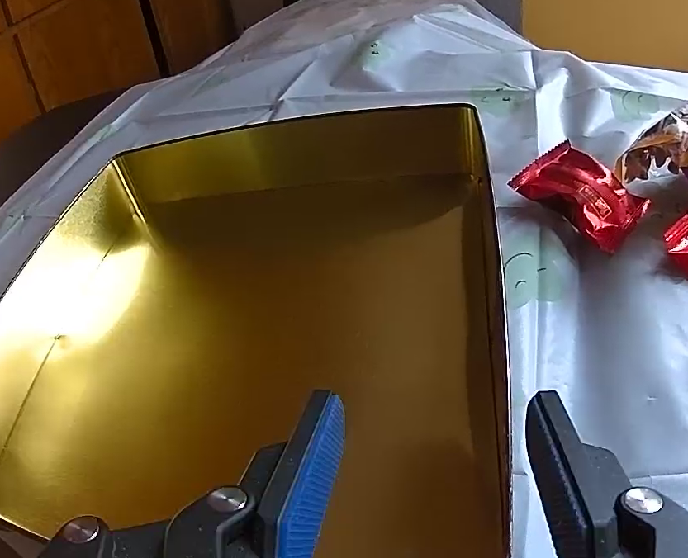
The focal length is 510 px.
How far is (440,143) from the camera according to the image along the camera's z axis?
1.027ft

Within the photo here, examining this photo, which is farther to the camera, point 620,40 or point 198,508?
point 620,40

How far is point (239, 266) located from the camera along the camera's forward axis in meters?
0.306

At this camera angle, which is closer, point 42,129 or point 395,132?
point 395,132

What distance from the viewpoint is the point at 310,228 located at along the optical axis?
0.316 meters

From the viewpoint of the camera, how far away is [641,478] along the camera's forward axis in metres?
0.159

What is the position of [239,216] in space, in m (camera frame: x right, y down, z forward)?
(-0.073, -0.042, 0.346)

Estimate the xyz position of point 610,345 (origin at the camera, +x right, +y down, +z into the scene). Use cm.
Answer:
(12.2, 3.2, 20.9)

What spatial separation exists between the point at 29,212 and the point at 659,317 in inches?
21.72

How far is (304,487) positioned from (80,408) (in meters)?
0.219

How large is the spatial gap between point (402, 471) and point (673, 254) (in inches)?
6.98

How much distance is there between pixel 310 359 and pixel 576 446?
0.168 meters

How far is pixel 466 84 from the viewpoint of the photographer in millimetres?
427

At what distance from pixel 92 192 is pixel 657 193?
38.8cm

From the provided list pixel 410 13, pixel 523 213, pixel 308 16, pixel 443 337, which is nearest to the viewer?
pixel 443 337

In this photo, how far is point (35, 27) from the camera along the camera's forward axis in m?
0.785

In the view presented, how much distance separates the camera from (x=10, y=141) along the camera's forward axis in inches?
27.86

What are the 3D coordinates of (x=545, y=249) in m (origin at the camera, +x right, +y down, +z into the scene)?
(0.110, -0.016, 0.262)

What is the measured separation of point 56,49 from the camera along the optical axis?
85.2 centimetres

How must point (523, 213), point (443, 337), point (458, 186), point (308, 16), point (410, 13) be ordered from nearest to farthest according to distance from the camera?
1. point (443, 337)
2. point (523, 213)
3. point (458, 186)
4. point (410, 13)
5. point (308, 16)

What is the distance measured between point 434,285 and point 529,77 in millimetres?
274

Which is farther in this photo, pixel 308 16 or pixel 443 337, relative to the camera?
pixel 308 16

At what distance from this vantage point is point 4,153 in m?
0.669
